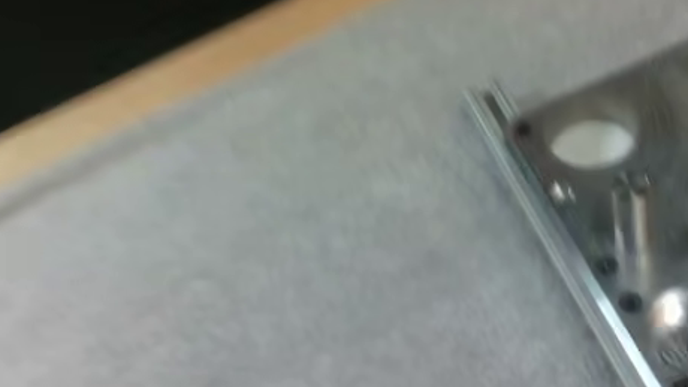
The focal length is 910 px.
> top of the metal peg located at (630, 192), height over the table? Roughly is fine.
10 cm.
